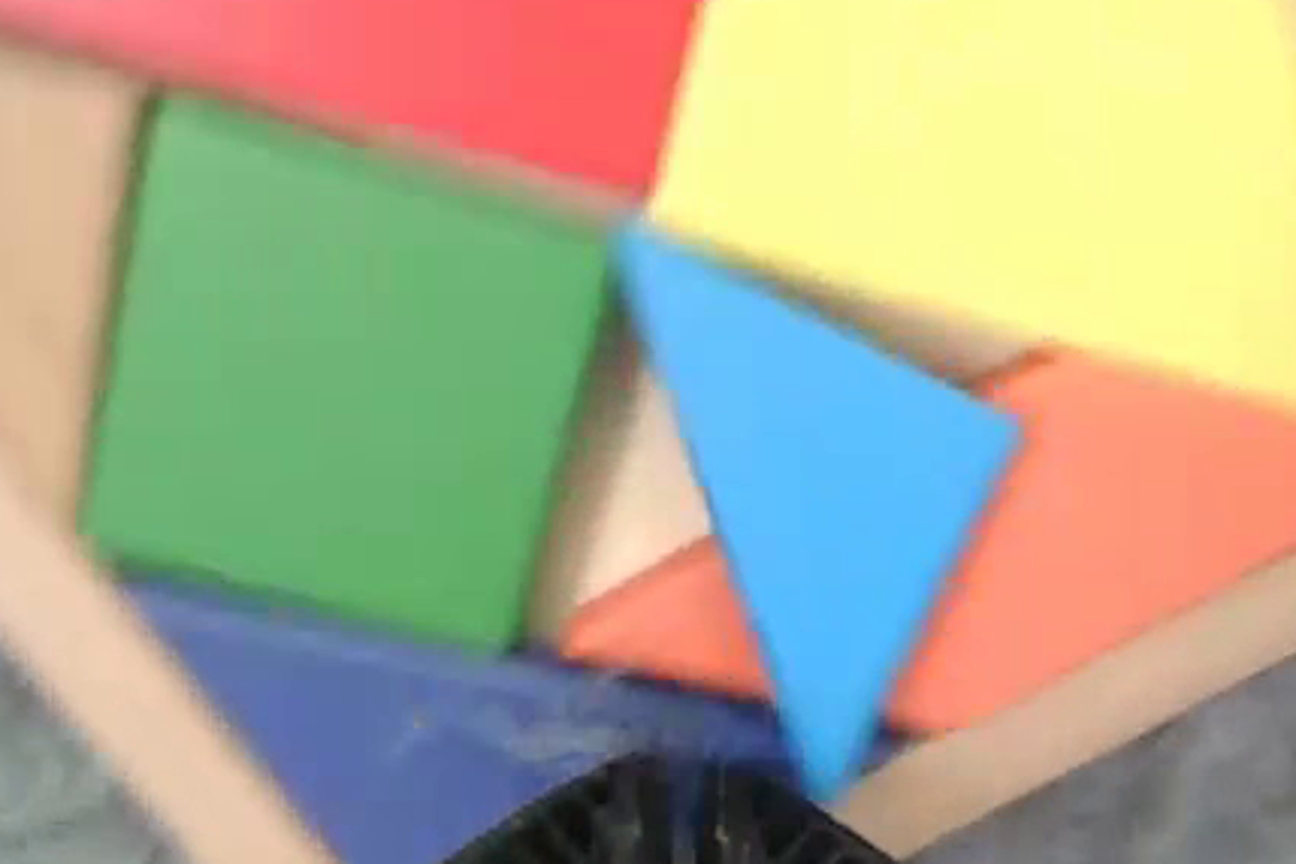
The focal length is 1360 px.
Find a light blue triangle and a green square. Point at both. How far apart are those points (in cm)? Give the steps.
Light blue triangle: pixel (814, 478), depth ≈ 10.8 cm
Green square: pixel (333, 373), depth ≈ 10.5 cm
Gap in the image plane ≈ 3.8 cm
Depth gap = 10.8 − 10.5 = 0.3 cm
Total distance = √(gap in the image plane² + depth gap²) = √(3.8² + 0.3²) = 3.8 cm
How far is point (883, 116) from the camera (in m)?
0.103
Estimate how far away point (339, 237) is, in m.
0.102
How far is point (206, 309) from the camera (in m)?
0.103
